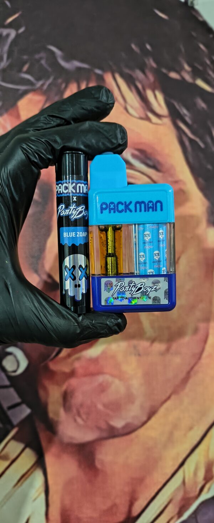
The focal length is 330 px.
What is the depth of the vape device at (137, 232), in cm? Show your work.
Opposite edges: (118, 155), (121, 312)
Actual size ≈ 8.1 cm
Size in the image = √((121 - 118)² + (312 - 155)²) = 157 px
Depth = focal length · actual size / size in the image = 330 · 8.1 / 157 = 17.0 cm
